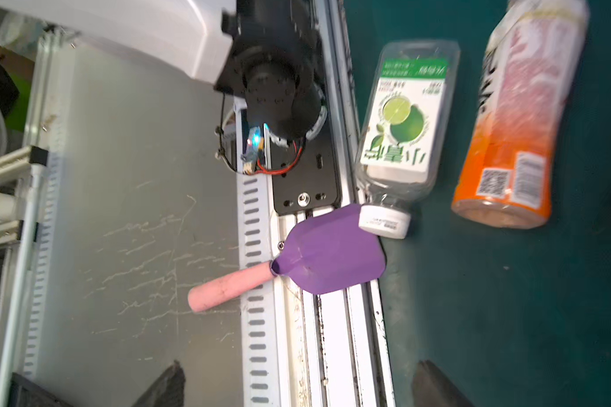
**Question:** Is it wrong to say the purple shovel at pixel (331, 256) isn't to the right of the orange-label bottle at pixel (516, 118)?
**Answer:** no

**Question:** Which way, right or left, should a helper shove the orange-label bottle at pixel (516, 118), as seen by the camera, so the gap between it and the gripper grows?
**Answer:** right

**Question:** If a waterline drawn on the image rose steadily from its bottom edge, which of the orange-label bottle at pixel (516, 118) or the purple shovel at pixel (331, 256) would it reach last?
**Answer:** the orange-label bottle

